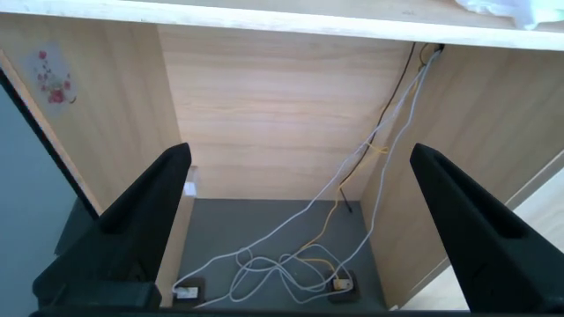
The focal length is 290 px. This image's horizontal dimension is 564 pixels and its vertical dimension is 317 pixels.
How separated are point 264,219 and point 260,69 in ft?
2.012

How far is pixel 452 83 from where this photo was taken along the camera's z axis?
0.708 m

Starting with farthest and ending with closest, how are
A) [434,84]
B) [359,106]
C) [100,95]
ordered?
[359,106] > [434,84] > [100,95]

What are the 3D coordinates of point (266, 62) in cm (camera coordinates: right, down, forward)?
(-4.6, -29.9, 80.6)

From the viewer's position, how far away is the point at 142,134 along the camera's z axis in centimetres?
67.7

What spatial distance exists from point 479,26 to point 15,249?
1419 mm

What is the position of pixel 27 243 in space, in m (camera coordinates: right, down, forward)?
(-0.917, 0.263, 1.034)

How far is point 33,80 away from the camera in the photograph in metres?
0.359

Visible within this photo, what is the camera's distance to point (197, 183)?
1155 mm

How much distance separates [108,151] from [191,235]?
63.6 centimetres

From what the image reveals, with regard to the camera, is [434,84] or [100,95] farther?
[434,84]

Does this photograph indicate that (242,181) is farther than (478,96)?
Yes

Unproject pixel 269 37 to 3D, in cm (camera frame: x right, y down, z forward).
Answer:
(-3.6, -35.2, 76.2)

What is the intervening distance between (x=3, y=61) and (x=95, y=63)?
0.539ft

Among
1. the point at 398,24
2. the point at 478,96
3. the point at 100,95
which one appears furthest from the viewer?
the point at 478,96

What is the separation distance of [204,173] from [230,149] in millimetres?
168

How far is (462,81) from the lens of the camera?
2.216ft

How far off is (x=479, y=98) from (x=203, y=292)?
3.256ft

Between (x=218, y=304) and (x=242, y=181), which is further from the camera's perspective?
(x=242, y=181)

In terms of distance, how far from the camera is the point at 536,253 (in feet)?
0.253

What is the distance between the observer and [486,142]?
2.005 ft

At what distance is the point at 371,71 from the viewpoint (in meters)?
0.839

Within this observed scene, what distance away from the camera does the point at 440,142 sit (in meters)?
0.754
